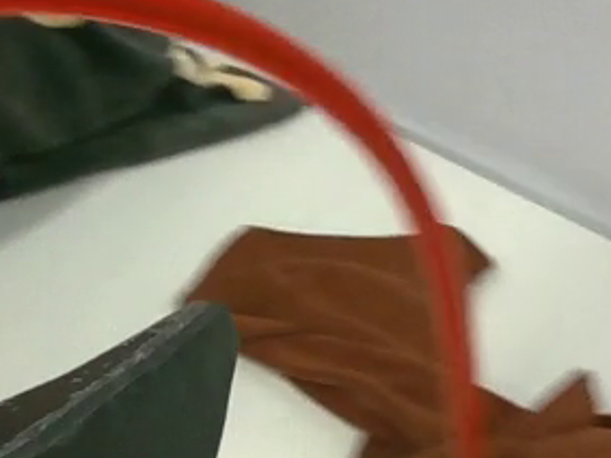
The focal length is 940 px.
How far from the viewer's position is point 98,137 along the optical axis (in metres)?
0.734

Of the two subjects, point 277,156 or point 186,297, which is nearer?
point 186,297

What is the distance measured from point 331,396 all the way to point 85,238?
0.222m

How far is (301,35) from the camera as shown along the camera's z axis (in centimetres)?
85.0

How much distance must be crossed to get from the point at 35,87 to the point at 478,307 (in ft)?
1.091

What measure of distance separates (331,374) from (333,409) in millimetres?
22

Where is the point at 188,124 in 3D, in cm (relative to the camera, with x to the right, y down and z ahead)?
(-8.7, -8.3, 76.8)

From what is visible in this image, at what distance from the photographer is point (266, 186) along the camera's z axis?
74.1 centimetres

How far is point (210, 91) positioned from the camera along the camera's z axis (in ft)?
2.604

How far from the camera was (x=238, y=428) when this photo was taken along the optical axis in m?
0.581

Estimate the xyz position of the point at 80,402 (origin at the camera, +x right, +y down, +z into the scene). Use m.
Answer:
(-0.023, 0.018, 0.107)

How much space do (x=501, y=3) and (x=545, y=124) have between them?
103mm

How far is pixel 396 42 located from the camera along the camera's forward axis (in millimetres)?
783

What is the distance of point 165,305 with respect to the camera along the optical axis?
0.652 meters

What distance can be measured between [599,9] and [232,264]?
31.4 cm

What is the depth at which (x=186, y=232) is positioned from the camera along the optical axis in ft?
2.314

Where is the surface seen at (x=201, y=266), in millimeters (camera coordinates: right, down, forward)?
(-68, 26, 679)

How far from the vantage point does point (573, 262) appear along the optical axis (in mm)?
686

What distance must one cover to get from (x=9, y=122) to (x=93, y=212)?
0.089m
